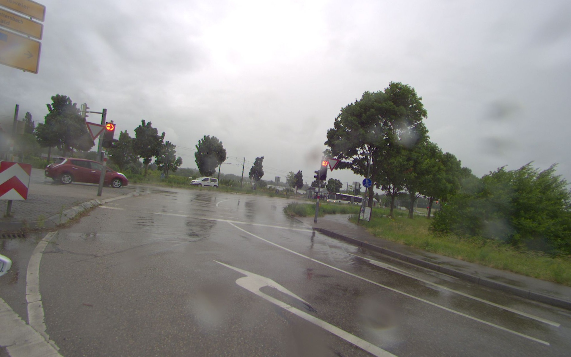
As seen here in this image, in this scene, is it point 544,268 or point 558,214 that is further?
point 558,214

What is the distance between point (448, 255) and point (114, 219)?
36.0 feet

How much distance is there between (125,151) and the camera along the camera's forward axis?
59.5 m

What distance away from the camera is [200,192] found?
28.8m

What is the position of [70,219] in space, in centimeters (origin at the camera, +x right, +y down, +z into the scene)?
(-544, 80, 738)

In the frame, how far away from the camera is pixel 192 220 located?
10.7 metres

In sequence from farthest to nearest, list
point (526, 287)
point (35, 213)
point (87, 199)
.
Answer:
point (87, 199) → point (526, 287) → point (35, 213)

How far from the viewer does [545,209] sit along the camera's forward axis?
50.6 ft

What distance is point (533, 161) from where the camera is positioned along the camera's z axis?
58.4 ft

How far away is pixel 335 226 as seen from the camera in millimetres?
15582

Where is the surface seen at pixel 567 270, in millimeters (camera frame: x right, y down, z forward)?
(7816, 2251, 8172)

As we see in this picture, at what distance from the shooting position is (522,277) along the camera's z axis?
319 inches

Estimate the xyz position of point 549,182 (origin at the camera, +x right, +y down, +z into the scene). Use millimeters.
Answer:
(14797, -235, 16547)

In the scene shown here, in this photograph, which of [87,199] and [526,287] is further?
[87,199]

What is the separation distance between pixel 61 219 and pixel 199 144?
4943 cm

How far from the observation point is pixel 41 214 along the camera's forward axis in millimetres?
6465

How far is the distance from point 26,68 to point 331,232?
531 inches

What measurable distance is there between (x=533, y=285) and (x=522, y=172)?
11.9 m

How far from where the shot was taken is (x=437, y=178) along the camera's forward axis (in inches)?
1310

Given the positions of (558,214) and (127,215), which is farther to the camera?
(558,214)

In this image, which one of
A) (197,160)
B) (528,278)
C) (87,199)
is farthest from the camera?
(197,160)

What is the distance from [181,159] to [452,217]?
58.3m

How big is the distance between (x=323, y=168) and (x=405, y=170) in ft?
45.3
